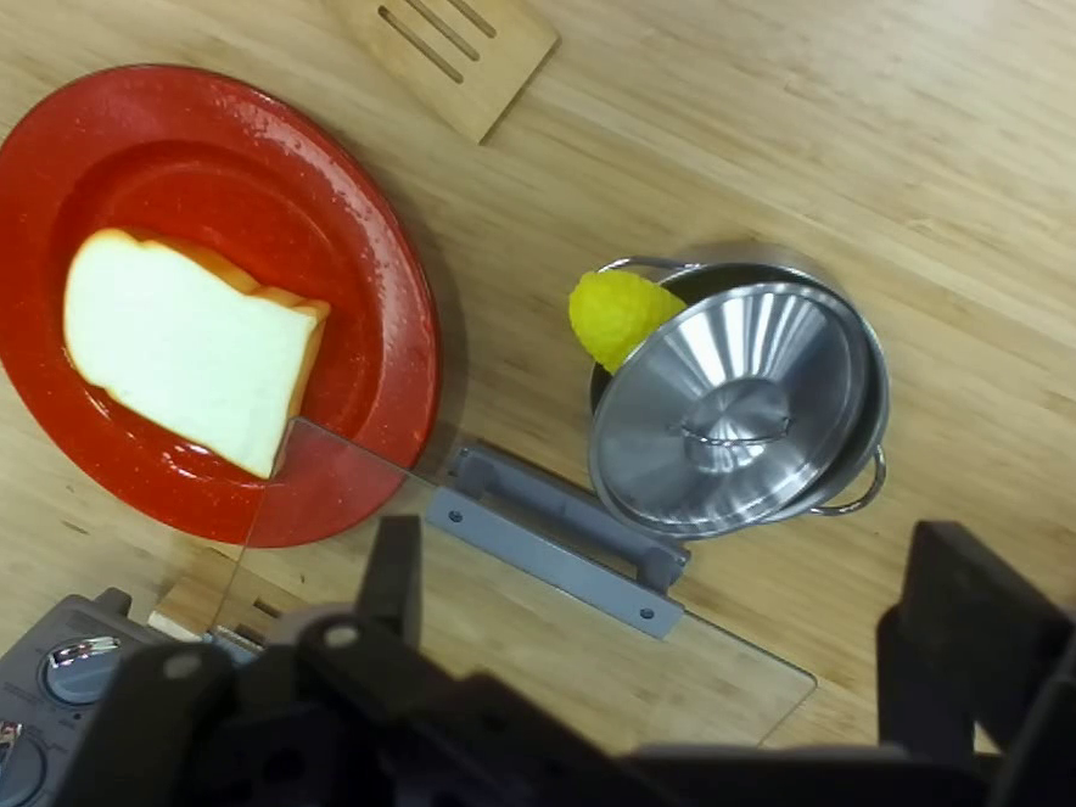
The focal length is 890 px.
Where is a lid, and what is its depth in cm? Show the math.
Location: (733, 399)
Endpoints: (608, 505), (855, 313)
Apparent span = √((855 − 608)² + (505 − 313)²) = 313 px
Physical span ≈ 12.3 cm
Distance from the camera = focal length × physical span / apparent span = 890 × 12.3 / 313 = 35.0 cm
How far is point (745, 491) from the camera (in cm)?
38.0
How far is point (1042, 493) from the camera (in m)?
0.429
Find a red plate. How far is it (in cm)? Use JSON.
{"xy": [160, 150], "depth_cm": 44.0}
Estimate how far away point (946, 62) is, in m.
0.352
